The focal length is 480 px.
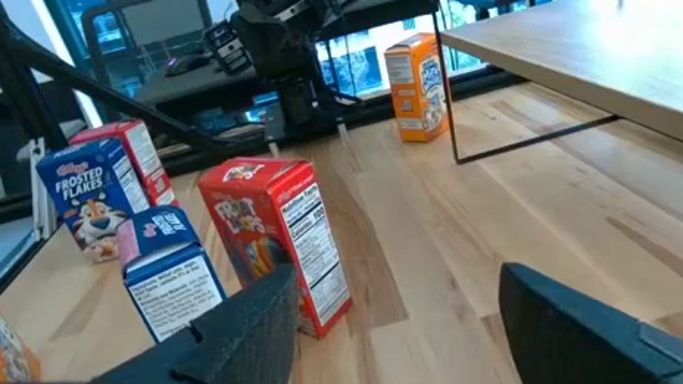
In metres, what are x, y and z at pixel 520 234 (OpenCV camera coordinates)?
(0.149, 0.036, 0.392)

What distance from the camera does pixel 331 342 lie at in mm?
334

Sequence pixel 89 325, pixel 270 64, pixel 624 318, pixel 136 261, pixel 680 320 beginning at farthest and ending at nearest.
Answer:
pixel 270 64, pixel 89 325, pixel 680 320, pixel 136 261, pixel 624 318

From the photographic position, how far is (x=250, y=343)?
0.244 feet

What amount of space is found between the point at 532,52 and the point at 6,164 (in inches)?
150.29

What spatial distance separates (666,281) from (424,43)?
387 mm

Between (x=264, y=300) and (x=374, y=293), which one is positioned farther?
(x=374, y=293)

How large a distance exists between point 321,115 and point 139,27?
130.0 centimetres

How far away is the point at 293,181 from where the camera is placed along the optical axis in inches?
11.87

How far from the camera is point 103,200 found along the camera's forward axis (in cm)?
50.6

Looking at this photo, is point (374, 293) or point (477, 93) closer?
point (374, 293)

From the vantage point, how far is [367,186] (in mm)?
548

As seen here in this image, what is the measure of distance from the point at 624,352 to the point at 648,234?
348 millimetres

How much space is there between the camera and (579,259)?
0.346 meters

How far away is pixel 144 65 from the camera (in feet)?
5.773

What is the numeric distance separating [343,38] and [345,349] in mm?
970

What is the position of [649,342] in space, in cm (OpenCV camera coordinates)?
(4.4, 2.1, 6.5)

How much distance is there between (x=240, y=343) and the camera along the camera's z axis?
71mm

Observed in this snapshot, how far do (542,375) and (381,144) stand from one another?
1.915ft

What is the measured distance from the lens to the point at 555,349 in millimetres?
78

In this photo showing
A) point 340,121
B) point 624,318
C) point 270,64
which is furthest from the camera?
point 340,121

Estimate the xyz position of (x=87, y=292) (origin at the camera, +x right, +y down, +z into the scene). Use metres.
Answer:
(-0.255, 0.101, 0.485)

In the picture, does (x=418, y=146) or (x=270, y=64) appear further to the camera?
(x=270, y=64)
